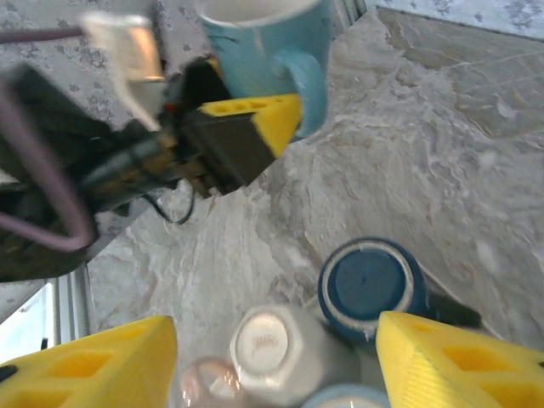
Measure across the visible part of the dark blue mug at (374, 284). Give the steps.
Actual size ≈ 8.2 cm
Edges: (321, 311), (417, 263)
Apparent size = √((417 - 321)² + (311 - 263)²) = 107 px
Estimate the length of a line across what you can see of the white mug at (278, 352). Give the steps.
Actual size ≈ 7.5 cm
Edges: (242, 319), (318, 389)
Apparent size = √((318 - 242)² + (389 - 319)²) = 103 px
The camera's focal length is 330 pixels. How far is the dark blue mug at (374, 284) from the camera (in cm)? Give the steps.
Distance = focal length · actual size / apparent size = 330 · 8.2 / 107 = 25.3 cm
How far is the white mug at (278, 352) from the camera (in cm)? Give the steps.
Distance = focal length · actual size / apparent size = 330 · 7.5 / 103 = 24.0 cm
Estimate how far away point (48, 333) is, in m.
0.56
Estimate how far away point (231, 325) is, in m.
0.40
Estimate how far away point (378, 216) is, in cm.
37.8
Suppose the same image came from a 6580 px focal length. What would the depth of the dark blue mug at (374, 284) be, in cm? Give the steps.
Distance = focal length · actual size / apparent size = 6580 · 8.2 / 107 = 504.3 cm
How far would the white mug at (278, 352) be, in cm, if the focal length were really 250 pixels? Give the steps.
Distance = focal length · actual size / apparent size = 250 · 7.5 / 103 = 18.2 cm
